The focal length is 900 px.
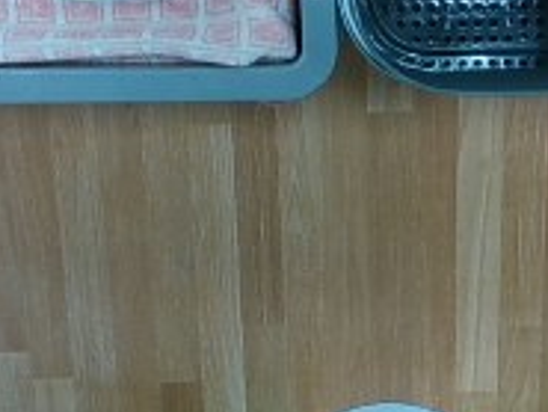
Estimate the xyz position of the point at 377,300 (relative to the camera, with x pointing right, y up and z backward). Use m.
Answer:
(0.065, -0.060, -0.566)

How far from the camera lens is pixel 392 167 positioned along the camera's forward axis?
1.767 ft

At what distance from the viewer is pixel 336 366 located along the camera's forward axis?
0.58 meters

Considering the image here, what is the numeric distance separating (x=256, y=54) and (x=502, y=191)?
0.20 meters

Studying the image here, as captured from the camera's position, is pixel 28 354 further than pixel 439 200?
Yes

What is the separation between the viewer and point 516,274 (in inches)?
21.68

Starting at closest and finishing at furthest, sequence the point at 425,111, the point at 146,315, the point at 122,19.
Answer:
the point at 122,19 < the point at 425,111 < the point at 146,315

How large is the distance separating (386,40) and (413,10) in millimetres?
21

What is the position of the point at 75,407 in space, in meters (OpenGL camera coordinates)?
(-0.127, -0.130, -0.611)

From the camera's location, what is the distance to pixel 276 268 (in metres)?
0.57

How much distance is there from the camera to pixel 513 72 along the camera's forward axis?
1.342ft

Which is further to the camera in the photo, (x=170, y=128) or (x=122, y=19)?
(x=170, y=128)

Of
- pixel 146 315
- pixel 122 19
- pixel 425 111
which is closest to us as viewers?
pixel 122 19

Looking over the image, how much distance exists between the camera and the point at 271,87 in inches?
16.20

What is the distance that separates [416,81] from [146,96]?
4.97 inches

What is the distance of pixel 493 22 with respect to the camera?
464mm

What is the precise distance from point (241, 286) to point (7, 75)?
21.0cm

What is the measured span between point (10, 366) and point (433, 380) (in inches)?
10.66

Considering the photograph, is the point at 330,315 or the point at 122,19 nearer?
the point at 122,19

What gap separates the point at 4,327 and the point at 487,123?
328 millimetres

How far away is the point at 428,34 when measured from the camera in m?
0.46

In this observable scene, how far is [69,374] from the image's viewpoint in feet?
1.98

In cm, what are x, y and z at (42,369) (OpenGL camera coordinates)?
(-14.6, -10.4, -60.5)
